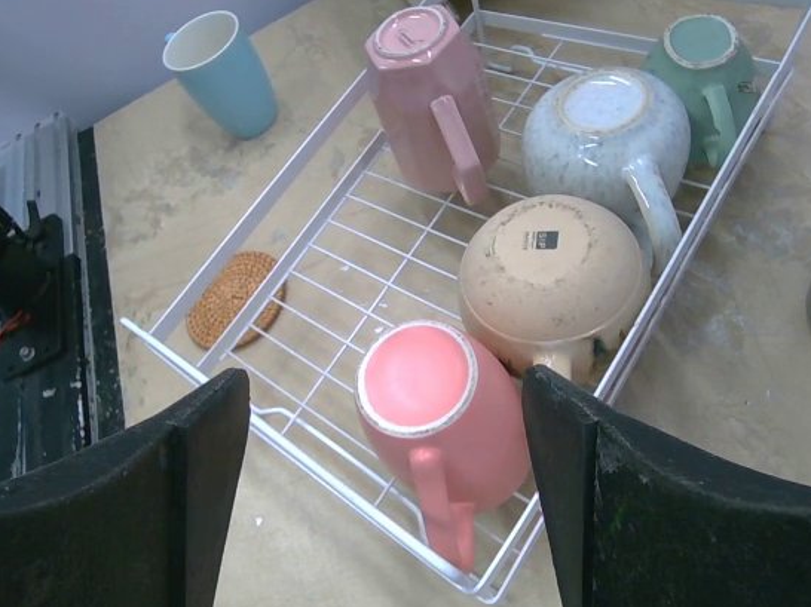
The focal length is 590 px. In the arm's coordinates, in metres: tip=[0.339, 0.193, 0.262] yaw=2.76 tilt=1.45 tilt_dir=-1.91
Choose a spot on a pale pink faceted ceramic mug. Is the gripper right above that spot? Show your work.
Pale pink faceted ceramic mug: pixel (435, 396)
Going straight down, the gripper lands at: (515, 545)
Error right in the picture ≈ -0.010 m
Error up in the picture ≈ 0.038 m
Picture right, in the arm's axes = (cos(yaw), sin(yaw)) = (cos(2.76), sin(2.76)) = (-0.928, 0.372)
Picture up, in the arm's axes = (-sin(yaw), cos(yaw)) = (-0.372, -0.928)
Move = error right × picture right + error up × picture up = -0.010 × (-0.928, 0.372) + 0.038 × (-0.372, -0.928) = (-0.005, -0.039) m
New position = tip + move = (0.339, 0.193) + (-0.005, -0.039) = (0.334, 0.154) m
Length of the move = √((-0.005)² + (-0.039)²) = 0.039 m
Lined up (within 0.02 m)? 0.039 ≥ 0.02, so no
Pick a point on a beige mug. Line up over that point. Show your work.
Beige mug: pixel (554, 284)
Going straight down, the gripper lands at: (515, 545)
Error right in the picture ≈ 0.047 m
Error up in the picture ≈ 0.092 m
Picture right, in the arm's axes = (cos(yaw), sin(yaw)) = (cos(2.76), sin(2.76)) = (-0.928, 0.372)
Picture up, in the arm's axes = (-sin(yaw), cos(yaw)) = (-0.372, -0.928)
Move = error right × picture right + error up × picture up = 0.047 × (-0.928, 0.372) + 0.092 × (-0.372, -0.928) = (-0.078, -0.068) m
New position = tip + move = (0.339, 0.193) + (-0.078, -0.068) = (0.261, 0.125) m
Length of the move = √((-0.078)² + (-0.068)²) = 0.103 m
Lined up before the move (within 0.02 m)? 0.103 ≥ 0.02, so no
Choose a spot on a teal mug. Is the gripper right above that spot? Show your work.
Teal mug: pixel (703, 61)
Going straight down, the gripper lands at: (515, 545)
Error right in the picture ≈ 0.157 m
Error up in the picture ≈ 0.250 m
Picture right, in the arm's axes = (cos(yaw), sin(yaw)) = (cos(2.76), sin(2.76)) = (-0.928, 0.372)
Picture up, in the arm's axes = (-sin(yaw), cos(yaw)) = (-0.372, -0.928)
Move = error right × picture right + error up × picture up = 0.157 × (-0.928, 0.372) + 0.250 × (-0.372, -0.928) = (-0.239, -0.174) m
New position = tip + move = (0.339, 0.193) + (-0.239, -0.174) = (0.100, 0.019) m
Length of the move = √((-0.239)² + (-0.174)²) = 0.296 m
Lined up (within 0.02 m)? 0.296 ≥ 0.02, so no
